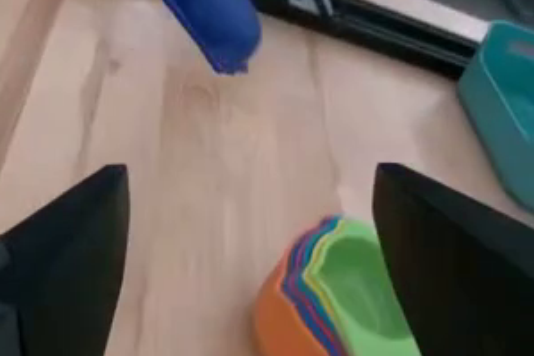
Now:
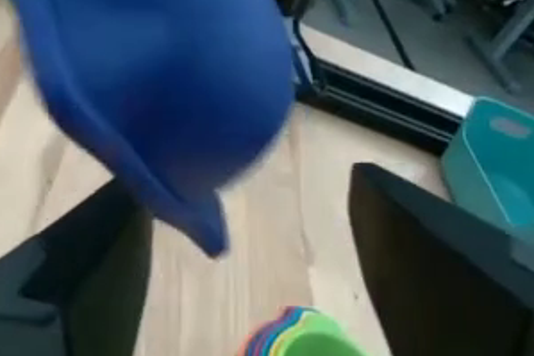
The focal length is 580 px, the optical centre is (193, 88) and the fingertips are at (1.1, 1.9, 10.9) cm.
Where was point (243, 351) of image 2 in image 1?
[288, 253]
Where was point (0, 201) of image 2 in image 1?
[50, 133]
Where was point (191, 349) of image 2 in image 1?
[236, 253]
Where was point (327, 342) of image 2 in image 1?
[363, 244]
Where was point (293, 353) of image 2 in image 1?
[333, 254]
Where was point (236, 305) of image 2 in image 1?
[272, 216]
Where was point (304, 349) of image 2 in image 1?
[343, 251]
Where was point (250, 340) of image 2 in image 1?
[294, 244]
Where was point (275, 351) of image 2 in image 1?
[317, 253]
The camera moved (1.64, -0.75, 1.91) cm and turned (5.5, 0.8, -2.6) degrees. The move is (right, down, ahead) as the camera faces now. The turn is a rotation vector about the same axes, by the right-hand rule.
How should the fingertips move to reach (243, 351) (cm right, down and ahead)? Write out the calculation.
Same point in image 1: (288, 253)
Lens distortion: small
With the camera's turn undone = (288, 253) rotated by (-5.5, -0.8, 2.6) degrees = (274, 319)
Parallax in y = 319 - 351 = -32 px
Pixels from centre = 319 - 88 = 231 px
Depth = (focal length * move down - pixels from centre * move ahead) / parallax = (580 * (-0.75) - 231 * 1.91) / (-32) = (-435 - 441.21) / (-32) = -876.21 / (-32) = 27.4 cm
Right of the camera = (x - centre x) * depth / focal length = (243 - 193) * 27.4 / 580 = 2.4 cm
Down from the camera = (y - centre y) * depth / focal length = (351 - 88) * 27.4 / 580 = 12.4 cm
From the fingertips = (right, down, depth) - fingertips = (2.4, 12.4, 27.4) - (1.1, 1.9, 10.9) = (1.3, 10.5, 16.5) cm
Between the fingers? no
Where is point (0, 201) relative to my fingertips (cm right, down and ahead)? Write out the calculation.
Same point in image 1: (50, 133)
Lens distortion: small
With the camera's turn undone = (50, 133) rotated by (-5.5, -0.8, 2.6) degrees = (36, 183)
Parallax in x = 36 - 0 = 36 px
Pixels from centre = 36 - 193 = -157 px
Depth = (focal length * move right - pixels from centre * move ahead) / parallax = (580 * 1.64 - (-157) * 1.91) / 36 = (951.2 - (-299.87)) / 36 = 1251.07 / 36 = 34.8 cm
Right of the camera = (x - centre x) * depth / focal length = (0 - 193) * 34.8 / 580 = -11.6 cm
Down from the camera = (y - centre y) * depth / focal length = (201 - 88) * 34.8 / 580 = 6.8 cm
From the fingertips = (right, down, depth) - fingertips = (-11.6, 6.8, 34.8) - (1.1, 1.9, 10.9) = (-12.7, 4.9, 23.9) cm
Between the fingers? no
